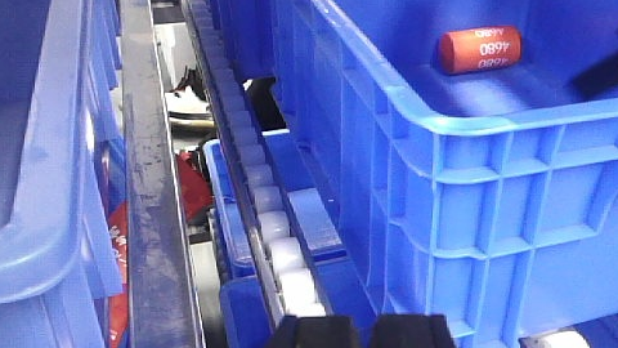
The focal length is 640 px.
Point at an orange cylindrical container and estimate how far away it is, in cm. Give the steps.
Pixel: (483, 48)
Endpoints: (439, 54), (520, 44)
Size in the image = sqrt((520 - 439)**2 + (54 - 44)**2) = 82 px
Physical size ~ 8.7 cm
Depth = focal length * physical size / size in the image = 640 * 8.7 / 82 = 67.9 cm
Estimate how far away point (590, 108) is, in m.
0.290
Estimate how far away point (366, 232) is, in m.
0.411
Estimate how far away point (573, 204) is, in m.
0.325
